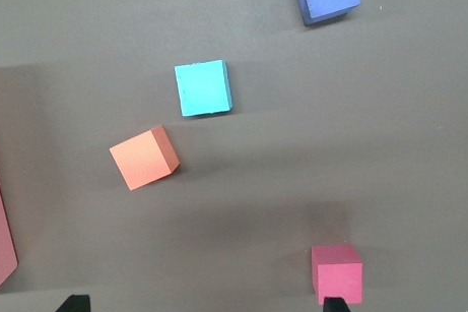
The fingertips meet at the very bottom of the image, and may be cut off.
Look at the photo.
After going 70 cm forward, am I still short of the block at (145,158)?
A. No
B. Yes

A

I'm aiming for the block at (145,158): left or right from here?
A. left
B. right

A

